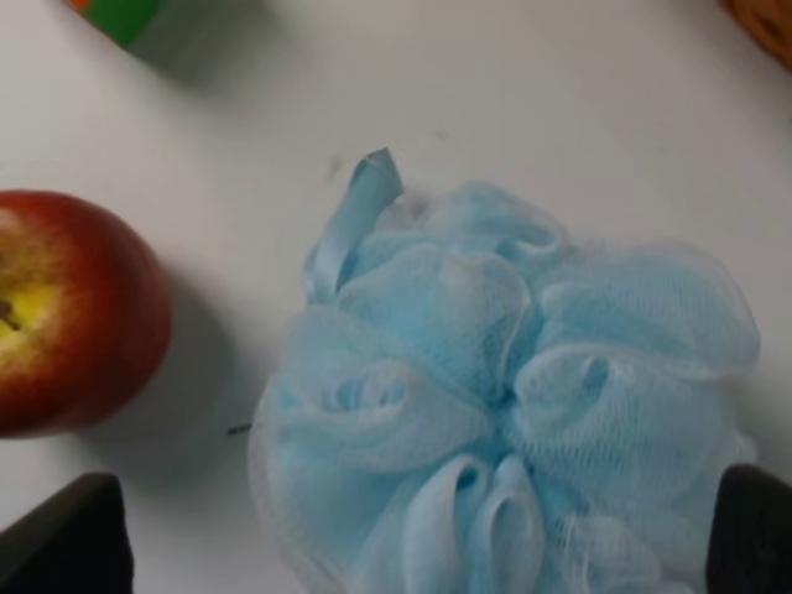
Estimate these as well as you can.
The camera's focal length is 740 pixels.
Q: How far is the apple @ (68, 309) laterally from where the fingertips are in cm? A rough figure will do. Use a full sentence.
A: The horizontal offset in the image from the tool tip to the apple @ (68, 309) is 10 cm to the left.
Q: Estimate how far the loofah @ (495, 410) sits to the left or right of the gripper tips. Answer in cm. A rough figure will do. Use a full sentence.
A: Relative to the jaws, the side-to-side position of the loofah @ (495, 410) is 2 cm to the right.
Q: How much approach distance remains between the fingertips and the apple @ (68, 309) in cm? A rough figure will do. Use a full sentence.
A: The approach depth from the fingertips to the apple @ (68, 309) is about 10 cm.
